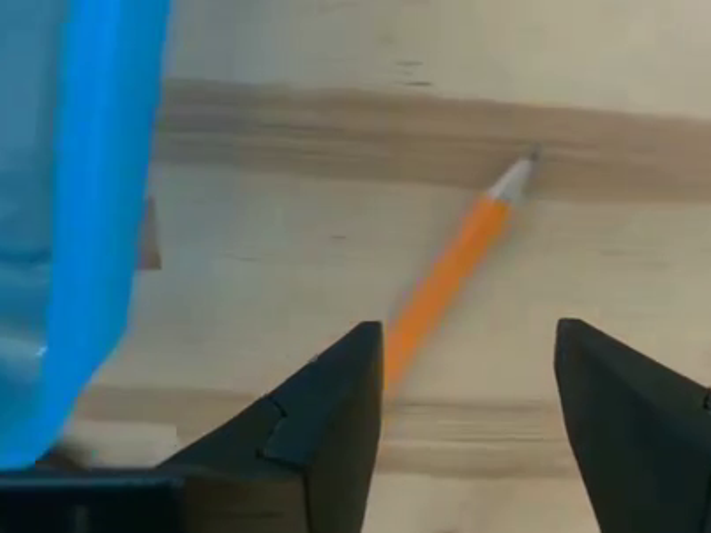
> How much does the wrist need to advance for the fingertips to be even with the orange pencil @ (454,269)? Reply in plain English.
Along where the gripper points, the separation between its tips and the orange pencil @ (454,269) is 1.1 inches.
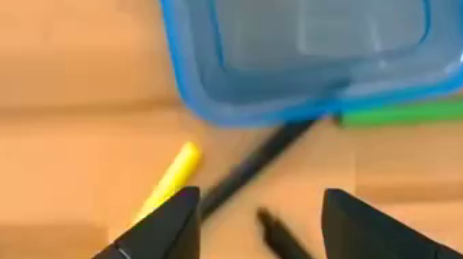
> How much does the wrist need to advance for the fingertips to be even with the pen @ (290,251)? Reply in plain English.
Along where the gripper points, the separation between its tips and the pen @ (290,251) is 4.6 inches.
